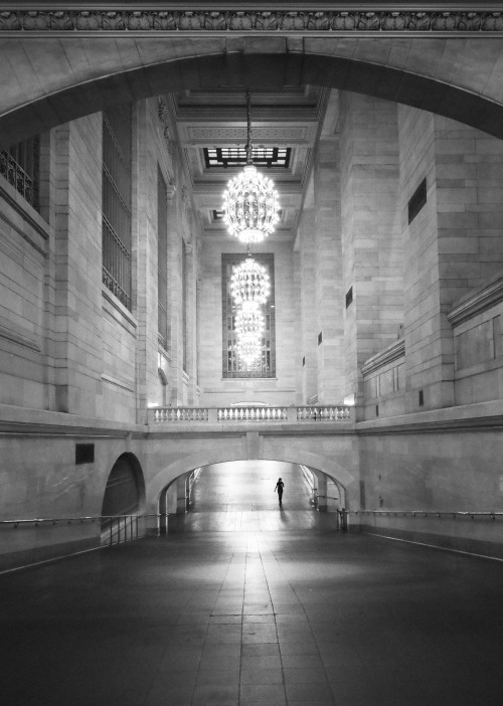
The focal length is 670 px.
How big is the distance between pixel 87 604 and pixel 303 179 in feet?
103

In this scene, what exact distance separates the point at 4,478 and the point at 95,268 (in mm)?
6615

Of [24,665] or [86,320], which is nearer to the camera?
[24,665]

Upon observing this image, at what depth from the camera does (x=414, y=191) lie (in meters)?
14.9

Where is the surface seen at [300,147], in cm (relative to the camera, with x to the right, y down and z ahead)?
(232, -977, 3195)

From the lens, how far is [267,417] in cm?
2125

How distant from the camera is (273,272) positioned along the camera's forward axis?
45844 millimetres

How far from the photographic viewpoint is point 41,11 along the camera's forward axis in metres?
6.91

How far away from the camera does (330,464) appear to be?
68.4 ft

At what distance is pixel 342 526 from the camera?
1961 cm

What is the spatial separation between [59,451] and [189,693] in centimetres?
847

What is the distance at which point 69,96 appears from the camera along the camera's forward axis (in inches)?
276

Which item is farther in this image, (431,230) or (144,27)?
(431,230)

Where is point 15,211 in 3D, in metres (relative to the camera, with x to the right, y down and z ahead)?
(-3.77, -2.26, 10.75)

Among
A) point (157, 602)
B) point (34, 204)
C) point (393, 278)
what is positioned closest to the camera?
point (157, 602)

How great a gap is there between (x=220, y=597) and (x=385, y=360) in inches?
446

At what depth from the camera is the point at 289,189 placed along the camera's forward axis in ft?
119

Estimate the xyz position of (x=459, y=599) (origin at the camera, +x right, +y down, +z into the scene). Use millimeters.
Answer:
(2175, 2586, 7047)

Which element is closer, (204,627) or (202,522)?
(204,627)

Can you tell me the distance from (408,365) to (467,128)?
16.8ft

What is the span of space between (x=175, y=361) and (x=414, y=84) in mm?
22437

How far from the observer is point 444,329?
1291cm

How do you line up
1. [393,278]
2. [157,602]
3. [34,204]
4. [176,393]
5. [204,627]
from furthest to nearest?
[176,393], [393,278], [34,204], [157,602], [204,627]
